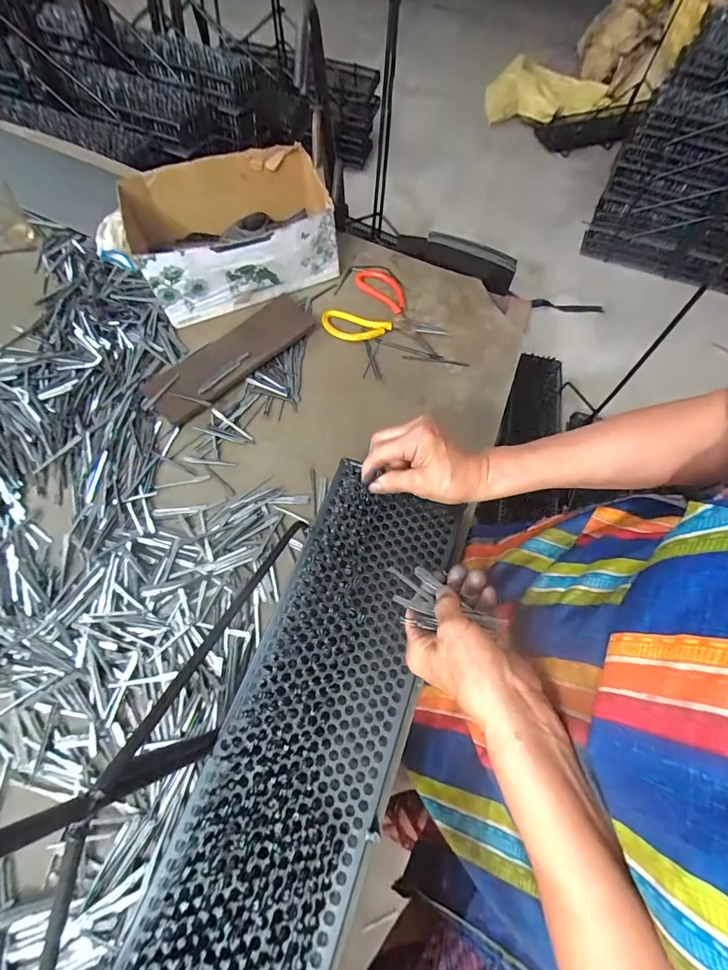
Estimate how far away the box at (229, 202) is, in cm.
64.7
